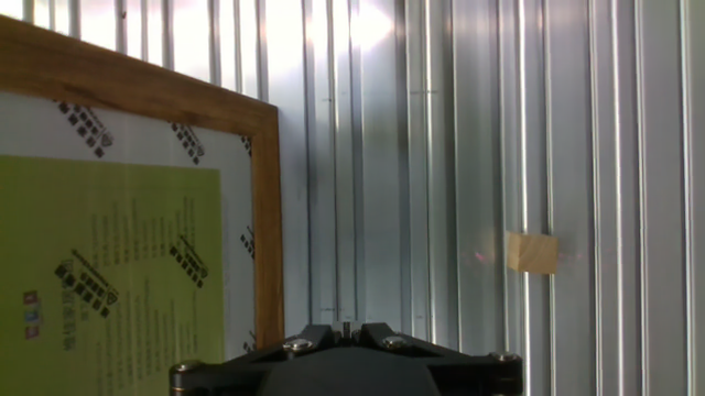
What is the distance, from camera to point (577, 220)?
42.7 centimetres

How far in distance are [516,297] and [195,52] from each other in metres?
0.347

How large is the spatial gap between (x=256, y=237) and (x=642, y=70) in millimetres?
355

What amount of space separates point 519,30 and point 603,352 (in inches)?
11.20

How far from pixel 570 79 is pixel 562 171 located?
0.078 metres

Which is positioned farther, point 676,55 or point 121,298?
point 676,55

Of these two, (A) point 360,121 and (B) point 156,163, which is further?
(A) point 360,121

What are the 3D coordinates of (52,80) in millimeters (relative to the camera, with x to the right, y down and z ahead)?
(-139, -52, 229)

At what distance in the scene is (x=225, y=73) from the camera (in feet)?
1.409

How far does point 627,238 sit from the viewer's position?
1.399ft

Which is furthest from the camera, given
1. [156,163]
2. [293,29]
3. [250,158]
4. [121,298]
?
[293,29]

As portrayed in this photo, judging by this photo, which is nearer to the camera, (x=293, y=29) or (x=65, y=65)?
(x=65, y=65)

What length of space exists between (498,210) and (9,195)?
13.62 inches

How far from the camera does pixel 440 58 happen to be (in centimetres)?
42.9

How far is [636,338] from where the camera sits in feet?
1.399

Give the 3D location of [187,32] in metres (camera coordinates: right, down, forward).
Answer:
(-0.144, -0.138, 0.429)

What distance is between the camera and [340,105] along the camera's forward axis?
16.91 inches

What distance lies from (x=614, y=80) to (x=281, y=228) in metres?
0.312

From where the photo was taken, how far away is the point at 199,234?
33.8 cm

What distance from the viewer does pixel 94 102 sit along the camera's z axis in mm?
254

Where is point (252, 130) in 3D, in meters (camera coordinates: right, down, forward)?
(-0.083, -0.051, 0.399)

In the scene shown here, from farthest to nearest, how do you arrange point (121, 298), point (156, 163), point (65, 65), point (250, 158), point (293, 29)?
point (293, 29), point (250, 158), point (156, 163), point (121, 298), point (65, 65)

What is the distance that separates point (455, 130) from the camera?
42.9cm
